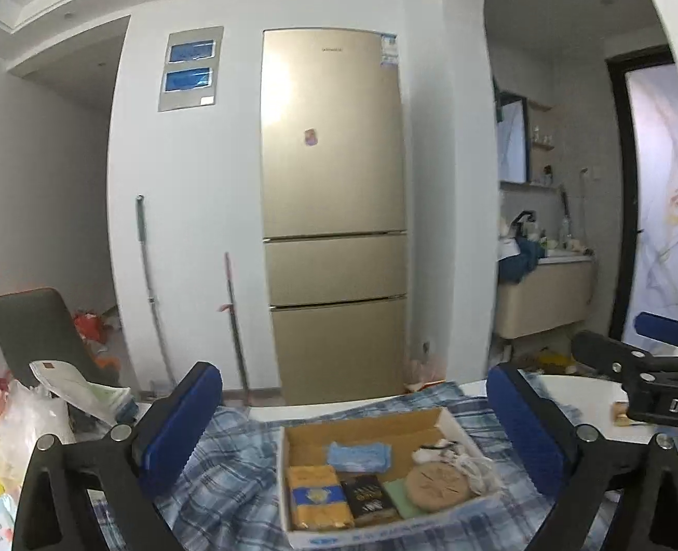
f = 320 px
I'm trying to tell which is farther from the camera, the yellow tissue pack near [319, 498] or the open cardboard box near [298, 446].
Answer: I think the open cardboard box.
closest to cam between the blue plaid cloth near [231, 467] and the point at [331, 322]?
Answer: Looks like the blue plaid cloth near [231, 467].
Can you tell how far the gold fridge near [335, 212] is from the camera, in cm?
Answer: Estimated at 110.8 centimeters.
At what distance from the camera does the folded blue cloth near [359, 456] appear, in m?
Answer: 0.359 meters from the camera.
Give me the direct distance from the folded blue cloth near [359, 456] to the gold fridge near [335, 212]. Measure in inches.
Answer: approx 34.4 inches
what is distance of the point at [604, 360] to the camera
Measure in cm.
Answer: Its depth is about 11.8 centimeters.
